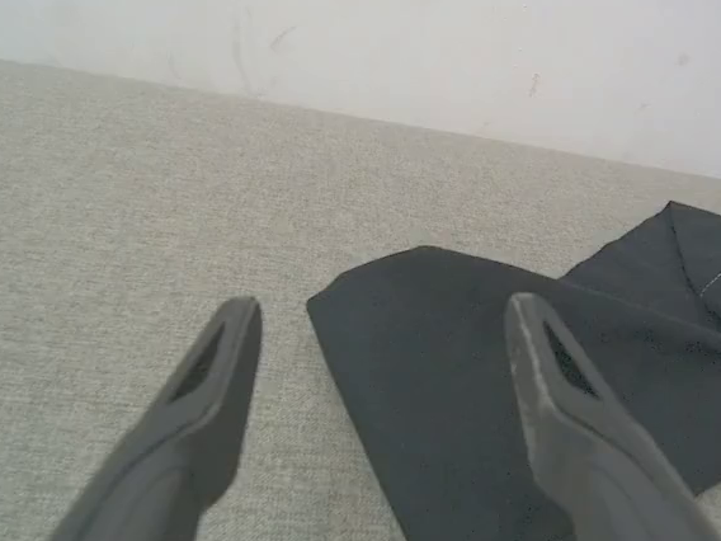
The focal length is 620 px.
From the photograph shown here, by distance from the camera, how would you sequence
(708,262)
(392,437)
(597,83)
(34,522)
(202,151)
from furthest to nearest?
(597,83)
(202,151)
(708,262)
(392,437)
(34,522)

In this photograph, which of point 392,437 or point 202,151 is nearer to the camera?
point 392,437

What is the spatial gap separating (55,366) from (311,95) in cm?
42.1

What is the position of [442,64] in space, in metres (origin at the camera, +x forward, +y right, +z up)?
(0.555, 0.074, 0.185)

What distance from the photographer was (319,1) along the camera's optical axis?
0.53 meters

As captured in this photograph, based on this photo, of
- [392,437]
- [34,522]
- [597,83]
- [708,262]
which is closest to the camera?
[34,522]

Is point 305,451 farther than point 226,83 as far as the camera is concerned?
No

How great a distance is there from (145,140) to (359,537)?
0.25 metres

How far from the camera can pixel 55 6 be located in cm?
54.6

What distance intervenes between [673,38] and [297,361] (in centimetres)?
48.6

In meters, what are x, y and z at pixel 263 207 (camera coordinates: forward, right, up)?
(0.299, -0.045, 0.030)

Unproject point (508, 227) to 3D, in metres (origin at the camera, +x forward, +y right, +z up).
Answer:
(0.313, 0.075, 0.022)

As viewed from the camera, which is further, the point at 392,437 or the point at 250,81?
the point at 250,81

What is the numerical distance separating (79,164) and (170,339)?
13.5cm

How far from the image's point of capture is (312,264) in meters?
0.27

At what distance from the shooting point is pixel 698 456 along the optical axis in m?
0.21

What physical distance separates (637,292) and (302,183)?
0.17 m

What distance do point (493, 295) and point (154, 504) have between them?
7.56 inches

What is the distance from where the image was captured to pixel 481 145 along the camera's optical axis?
0.42m

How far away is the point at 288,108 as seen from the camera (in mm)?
420

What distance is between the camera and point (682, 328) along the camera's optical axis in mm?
249

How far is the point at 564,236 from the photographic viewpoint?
0.32 metres

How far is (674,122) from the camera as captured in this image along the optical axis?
0.57 metres
